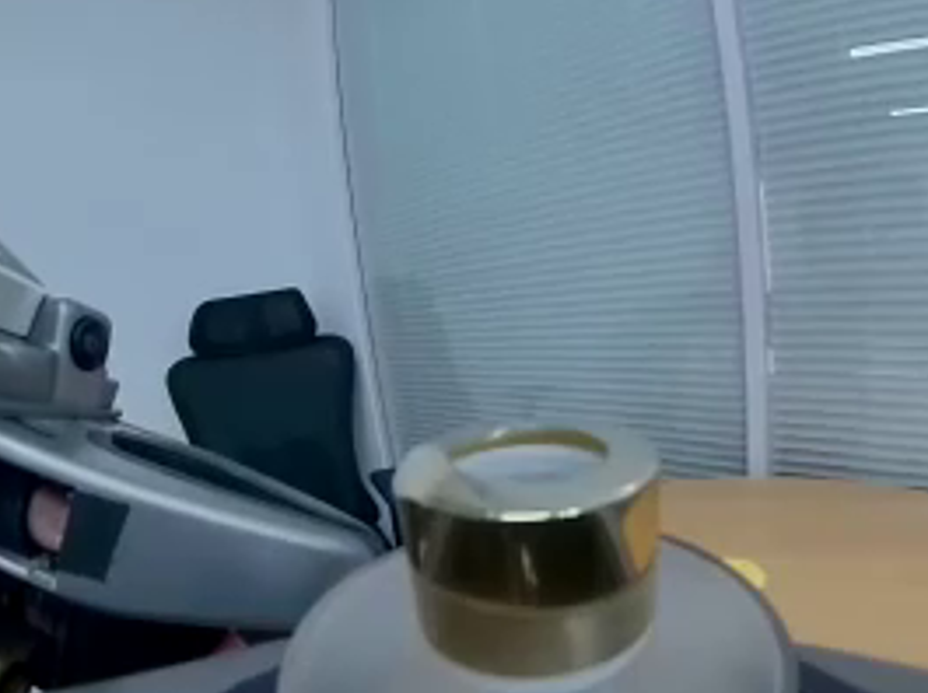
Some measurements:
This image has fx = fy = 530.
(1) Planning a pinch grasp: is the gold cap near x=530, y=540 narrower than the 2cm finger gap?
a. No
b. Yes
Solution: a. No
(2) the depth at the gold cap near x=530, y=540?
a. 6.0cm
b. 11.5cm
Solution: a. 6.0cm
